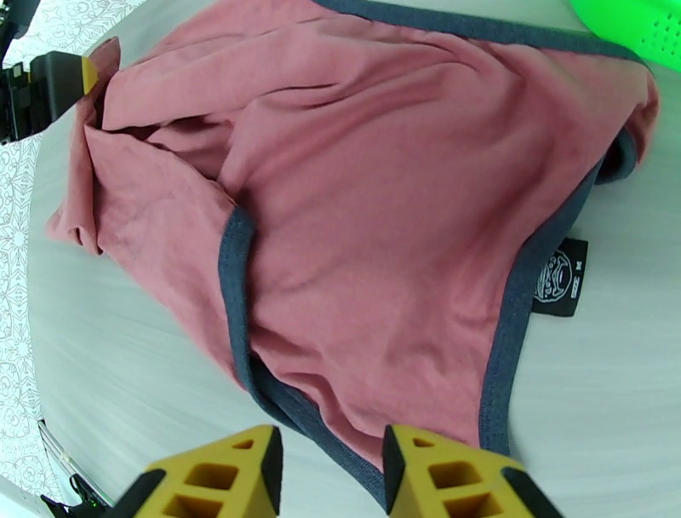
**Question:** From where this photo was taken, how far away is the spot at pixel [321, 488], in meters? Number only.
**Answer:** 0.202

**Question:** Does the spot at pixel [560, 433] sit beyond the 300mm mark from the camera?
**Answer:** no

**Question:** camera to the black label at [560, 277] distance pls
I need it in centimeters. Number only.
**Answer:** 14.8

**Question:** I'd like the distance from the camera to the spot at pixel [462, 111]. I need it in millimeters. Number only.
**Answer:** 168

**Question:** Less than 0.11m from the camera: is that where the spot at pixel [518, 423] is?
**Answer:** no

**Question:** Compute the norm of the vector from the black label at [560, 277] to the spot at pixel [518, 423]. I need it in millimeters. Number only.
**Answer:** 78

